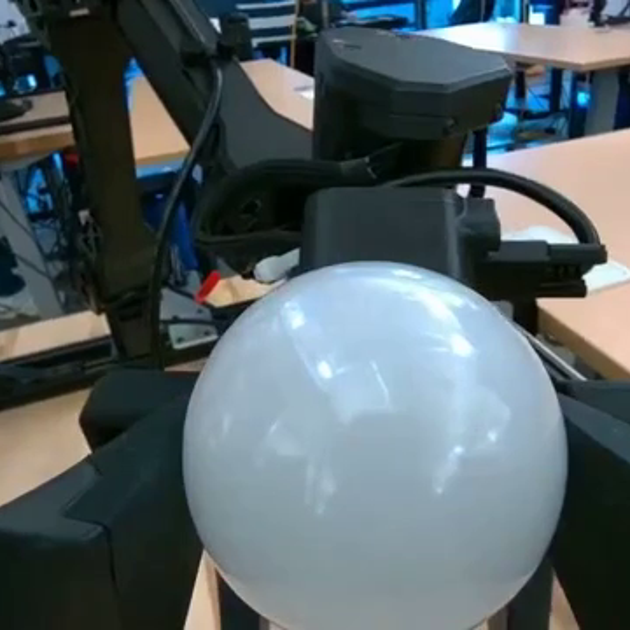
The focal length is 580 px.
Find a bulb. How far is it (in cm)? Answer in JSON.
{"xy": [377, 434], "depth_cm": 7.3}
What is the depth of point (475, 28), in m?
3.66
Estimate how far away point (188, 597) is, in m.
0.09
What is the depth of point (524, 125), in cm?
376.2
